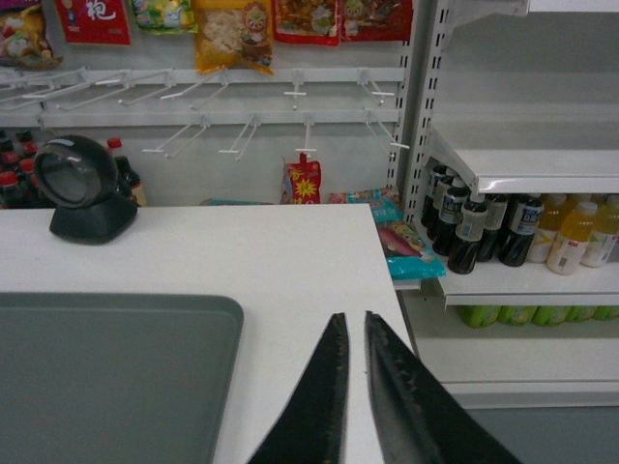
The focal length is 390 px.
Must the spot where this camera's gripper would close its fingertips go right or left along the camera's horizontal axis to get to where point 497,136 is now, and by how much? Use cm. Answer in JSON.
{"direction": "right", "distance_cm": 40.6}

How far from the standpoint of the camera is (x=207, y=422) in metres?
0.308

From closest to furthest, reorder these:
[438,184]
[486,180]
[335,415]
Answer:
[335,415]
[486,180]
[438,184]

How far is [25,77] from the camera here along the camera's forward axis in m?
0.857

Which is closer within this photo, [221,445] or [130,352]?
[221,445]

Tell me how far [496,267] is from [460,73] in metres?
0.476

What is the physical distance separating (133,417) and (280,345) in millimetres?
136

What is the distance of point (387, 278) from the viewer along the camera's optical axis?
466mm

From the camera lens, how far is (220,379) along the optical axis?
34.3 centimetres

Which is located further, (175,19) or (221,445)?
(175,19)

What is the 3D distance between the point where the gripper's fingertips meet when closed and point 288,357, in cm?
28.3

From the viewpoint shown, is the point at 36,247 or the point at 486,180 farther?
the point at 486,180

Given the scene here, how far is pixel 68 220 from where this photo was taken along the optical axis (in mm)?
509

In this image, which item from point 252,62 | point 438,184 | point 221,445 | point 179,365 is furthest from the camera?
point 438,184

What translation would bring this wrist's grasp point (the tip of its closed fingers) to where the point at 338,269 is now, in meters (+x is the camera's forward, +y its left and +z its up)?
(0.378, -0.018, -0.014)

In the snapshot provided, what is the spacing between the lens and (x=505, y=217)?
91.8cm

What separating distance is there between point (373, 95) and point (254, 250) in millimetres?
608

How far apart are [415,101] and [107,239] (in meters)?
0.777

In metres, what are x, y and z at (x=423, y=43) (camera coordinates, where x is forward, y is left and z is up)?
(0.898, -0.246, 0.457)

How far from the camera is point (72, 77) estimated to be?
0.865 m

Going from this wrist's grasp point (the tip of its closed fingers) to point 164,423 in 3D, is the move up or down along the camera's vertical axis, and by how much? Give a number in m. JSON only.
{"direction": "down", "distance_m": 0.125}

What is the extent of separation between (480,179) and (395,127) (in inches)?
13.44

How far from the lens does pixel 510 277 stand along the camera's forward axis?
92.7 centimetres

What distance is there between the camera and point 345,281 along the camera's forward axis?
460 millimetres

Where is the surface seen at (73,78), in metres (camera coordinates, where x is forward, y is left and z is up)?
(0.867, 0.546, 0.361)

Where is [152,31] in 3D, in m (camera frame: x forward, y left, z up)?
(0.803, 0.343, 0.434)

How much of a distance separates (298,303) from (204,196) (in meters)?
0.734
